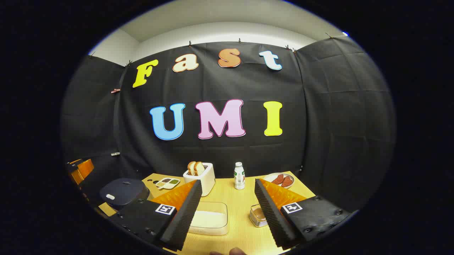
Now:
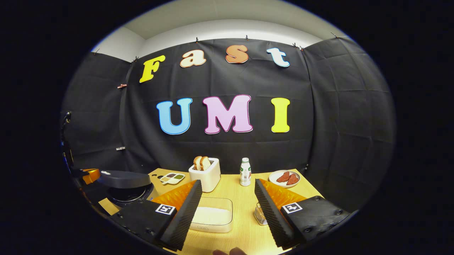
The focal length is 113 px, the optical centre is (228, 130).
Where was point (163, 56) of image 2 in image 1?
[156, 61]
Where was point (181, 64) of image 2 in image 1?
[174, 69]
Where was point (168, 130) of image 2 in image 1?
[161, 135]
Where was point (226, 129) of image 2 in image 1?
[219, 134]
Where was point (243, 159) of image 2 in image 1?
[236, 163]
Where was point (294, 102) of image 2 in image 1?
[287, 105]
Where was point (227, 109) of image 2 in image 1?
[219, 114]
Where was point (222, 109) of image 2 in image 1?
[215, 114]
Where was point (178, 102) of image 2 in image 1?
[171, 107]
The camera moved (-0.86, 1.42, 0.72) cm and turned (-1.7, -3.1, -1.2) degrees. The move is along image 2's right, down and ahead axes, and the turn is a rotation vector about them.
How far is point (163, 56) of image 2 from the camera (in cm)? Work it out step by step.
Same point in image 1: (156, 61)
Lens distortion: too large to triangulate
Depth ~ 78.4 cm
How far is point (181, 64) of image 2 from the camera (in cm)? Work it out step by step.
Same point in image 1: (174, 69)
Lens distortion: too large to triangulate
Depth ~ 78.5 cm
